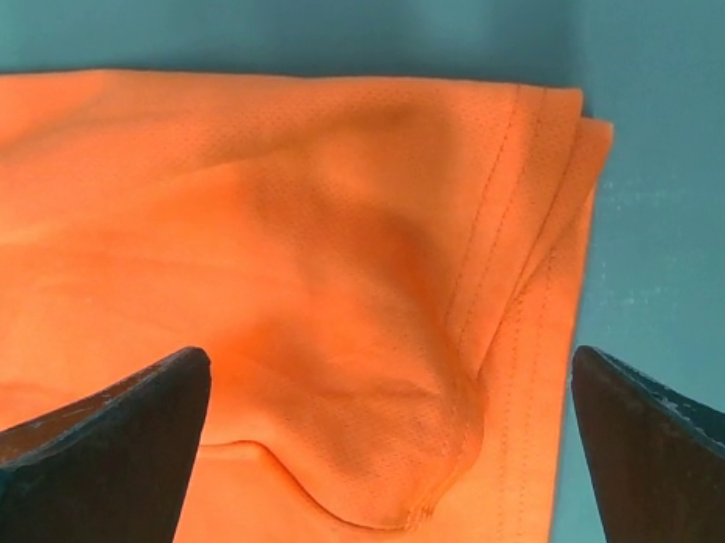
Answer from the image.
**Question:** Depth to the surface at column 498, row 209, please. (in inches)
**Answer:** 6.6 inches

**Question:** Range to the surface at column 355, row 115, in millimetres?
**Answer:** 165 millimetres

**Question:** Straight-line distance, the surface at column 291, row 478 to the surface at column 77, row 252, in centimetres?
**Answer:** 9.4 centimetres

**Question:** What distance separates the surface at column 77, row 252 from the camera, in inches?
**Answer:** 7.4 inches

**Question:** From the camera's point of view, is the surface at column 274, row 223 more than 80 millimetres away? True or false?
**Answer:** True

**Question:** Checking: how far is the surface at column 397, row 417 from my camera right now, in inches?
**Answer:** 6.8 inches

